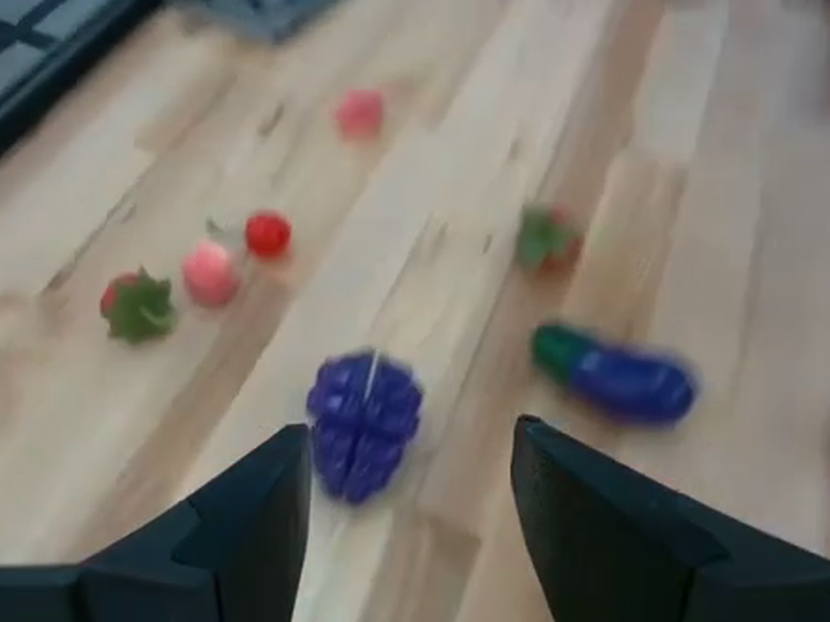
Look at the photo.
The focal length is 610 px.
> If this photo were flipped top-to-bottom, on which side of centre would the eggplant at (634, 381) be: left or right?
right
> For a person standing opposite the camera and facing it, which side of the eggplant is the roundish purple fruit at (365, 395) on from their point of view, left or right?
right
